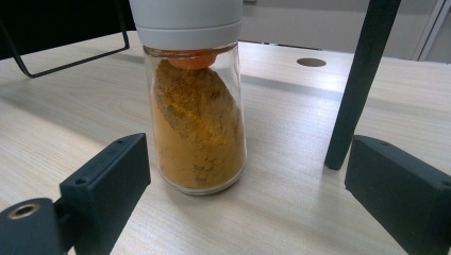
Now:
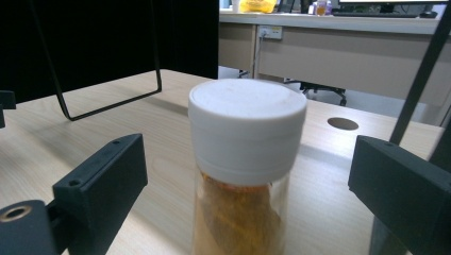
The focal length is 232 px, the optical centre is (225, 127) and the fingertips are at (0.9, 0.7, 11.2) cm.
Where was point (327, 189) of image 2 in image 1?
[295, 111]
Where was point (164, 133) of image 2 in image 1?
[133, 81]
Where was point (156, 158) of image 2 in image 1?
[124, 101]
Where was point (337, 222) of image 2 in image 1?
[304, 134]
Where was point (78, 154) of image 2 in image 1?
[40, 103]
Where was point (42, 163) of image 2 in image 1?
[2, 113]
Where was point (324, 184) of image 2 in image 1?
[293, 108]
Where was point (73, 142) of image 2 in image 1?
[35, 95]
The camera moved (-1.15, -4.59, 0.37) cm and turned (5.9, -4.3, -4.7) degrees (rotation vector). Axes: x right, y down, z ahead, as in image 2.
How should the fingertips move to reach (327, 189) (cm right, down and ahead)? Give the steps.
Same point in image 1: (295, 111)
Lens distortion: small
Without the rotation = (295, 111) rotated by (-5.9, 4.3, 4.7) degrees = (315, 141)
Shift in y = 141 - 189 = -48 px
Pixels from centre = 141 - 127 = 14 px
Depth = (focal length * move down - pixels from centre * move ahead) / shift = (232 * (-4.59) - 14 * 0.37) / (-48) = (-1064.88 - 5.18) / (-48) = -1070.06 / (-48) = 22.3 cm
Right of the camera = (x - centre x) * depth / focal length = (327 - 225) * 22.3 / 232 = 9.8 cm
Down from the camera = (y - centre y) * depth / focal length = (189 - 127) * 22.3 / 232 = 6.0 cm
From the fingertips = (right, down, depth) - fingertips = (9.8, 6.0, 22.3) - (0.9, 0.7, 11.2) = (8.9, 5.3, 11.1) cm
Would the fingertips close on that exact spot? no
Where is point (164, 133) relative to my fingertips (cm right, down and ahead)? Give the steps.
Same point in image 1: (133, 81)
Lens distortion: small
Without the rotation = (133, 81) rotated by (-5.9, 4.3, 4.7) degrees = (157, 100)
Shift in y = 100 - 133 = -33 px
Pixels from centre = 100 - 127 = -27 px
Depth = (focal length * move down - pixels from centre * move ahead) / shift = (232 * (-4.59) - (-27) * 0.37) / (-33) = (-1064.88 - (-9.99)) / (-33) = -1054.89 / (-33) = 32.0 cm
Right of the camera = (x - centre x) * depth / focal length = (164 - 225) * 32.0 / 232 = -8.4 cm
Down from the camera = (y - centre y) * depth / focal length = (133 - 127) * 32.0 / 232 = 0.8 cm
From the fingertips = (right, down, depth) - fingertips = (-8.4, 0.8, 32.0) - (0.9, 0.7, 11.2) = (-9.3, 0.1, 20.8) cm
Would the fingertips close on that exact spot? no
